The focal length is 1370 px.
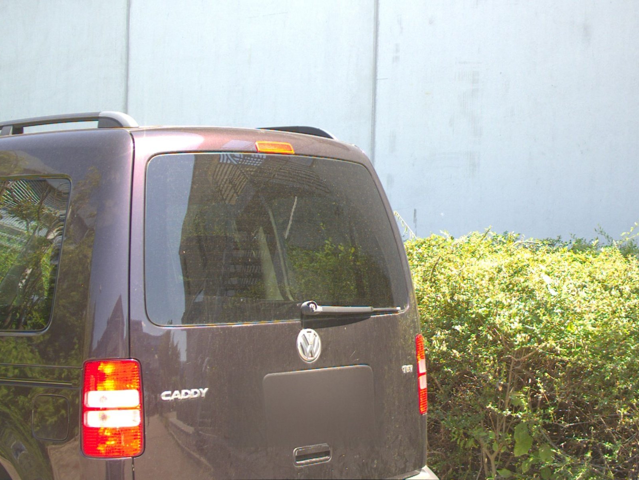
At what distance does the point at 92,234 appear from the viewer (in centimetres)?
440

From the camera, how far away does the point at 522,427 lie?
5823mm

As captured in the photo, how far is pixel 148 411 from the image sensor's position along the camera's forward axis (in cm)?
428

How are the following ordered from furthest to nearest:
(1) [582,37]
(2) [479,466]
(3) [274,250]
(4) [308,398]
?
(1) [582,37] > (2) [479,466] > (3) [274,250] > (4) [308,398]

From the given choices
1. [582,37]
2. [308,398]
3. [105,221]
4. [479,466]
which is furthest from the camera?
[582,37]

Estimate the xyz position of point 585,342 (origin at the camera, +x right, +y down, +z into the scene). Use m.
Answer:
(1.10, 0.42, 5.68)

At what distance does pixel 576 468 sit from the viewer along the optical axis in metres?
5.60

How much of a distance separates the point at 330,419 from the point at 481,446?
142 cm

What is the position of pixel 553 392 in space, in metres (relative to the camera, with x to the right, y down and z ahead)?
(1.00, 0.64, 5.83)

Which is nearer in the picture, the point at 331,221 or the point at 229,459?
the point at 229,459

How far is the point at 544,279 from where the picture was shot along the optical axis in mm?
6151

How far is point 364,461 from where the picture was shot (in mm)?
4755

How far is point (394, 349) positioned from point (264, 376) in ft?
1.84

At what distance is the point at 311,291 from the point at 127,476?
37.0 inches

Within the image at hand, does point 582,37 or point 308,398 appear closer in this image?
point 308,398

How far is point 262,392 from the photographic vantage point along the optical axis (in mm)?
4516

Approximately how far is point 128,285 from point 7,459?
27.1 inches

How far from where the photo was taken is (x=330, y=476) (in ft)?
15.5

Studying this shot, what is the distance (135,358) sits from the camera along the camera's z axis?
4244 millimetres

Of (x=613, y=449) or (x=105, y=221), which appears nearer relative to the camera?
(x=105, y=221)

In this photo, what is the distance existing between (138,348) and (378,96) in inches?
230

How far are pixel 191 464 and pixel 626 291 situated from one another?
251 centimetres

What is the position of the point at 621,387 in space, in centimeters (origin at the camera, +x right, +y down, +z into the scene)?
(121, 59, 548)
